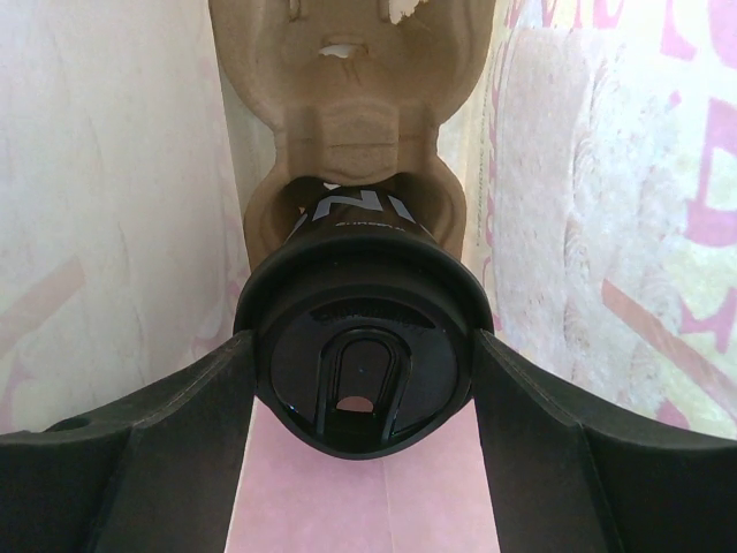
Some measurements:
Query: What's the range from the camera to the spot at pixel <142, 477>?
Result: 0.067 metres
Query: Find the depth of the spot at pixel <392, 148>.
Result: 0.183 metres
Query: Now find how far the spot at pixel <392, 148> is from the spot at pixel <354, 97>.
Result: 0.025 metres
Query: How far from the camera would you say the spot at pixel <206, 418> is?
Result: 0.094 metres
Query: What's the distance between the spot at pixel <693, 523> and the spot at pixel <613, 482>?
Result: 0.010 metres
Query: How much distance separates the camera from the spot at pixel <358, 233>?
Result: 0.132 metres
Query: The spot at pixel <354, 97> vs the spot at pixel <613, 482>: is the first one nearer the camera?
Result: no
